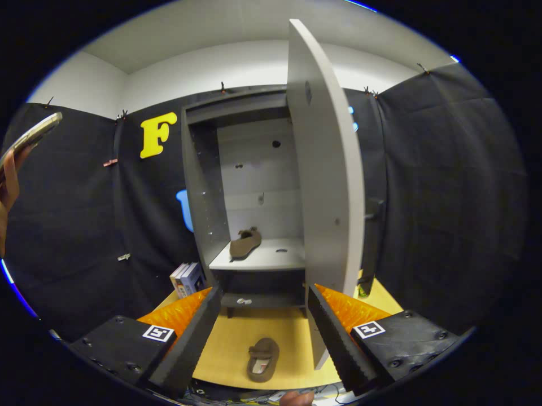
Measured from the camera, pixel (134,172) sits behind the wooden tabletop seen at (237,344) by 0.43 meters.
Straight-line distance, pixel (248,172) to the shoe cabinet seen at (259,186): 0.08 meters.
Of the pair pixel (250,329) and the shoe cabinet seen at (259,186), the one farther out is the shoe cabinet seen at (259,186).
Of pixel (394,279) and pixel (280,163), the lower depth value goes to pixel (280,163).
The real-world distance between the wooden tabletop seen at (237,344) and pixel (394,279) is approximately 1.12 meters.
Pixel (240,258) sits 0.62 meters from the camera.
